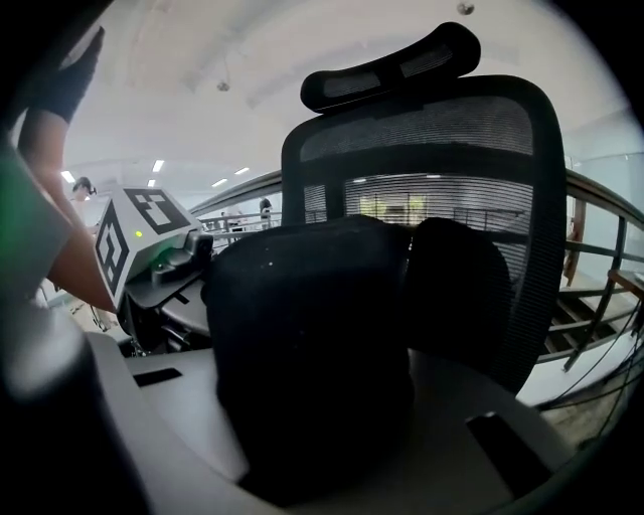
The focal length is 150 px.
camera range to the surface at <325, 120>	26.6 cm
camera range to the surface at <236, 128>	262.9 cm
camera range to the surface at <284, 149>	32.7 cm
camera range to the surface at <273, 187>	52.3 cm
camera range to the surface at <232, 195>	62.9 cm
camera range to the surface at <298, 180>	32.2 cm
